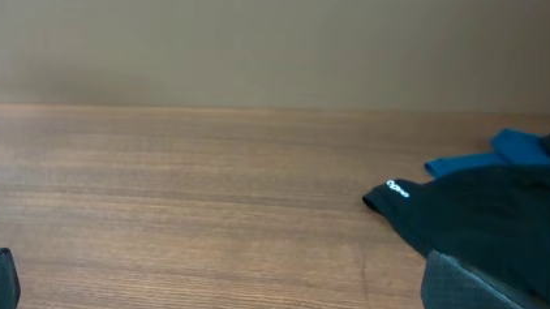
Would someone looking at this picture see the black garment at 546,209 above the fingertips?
yes
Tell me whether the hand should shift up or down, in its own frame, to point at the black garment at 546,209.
down
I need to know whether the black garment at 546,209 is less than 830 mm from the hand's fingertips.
yes
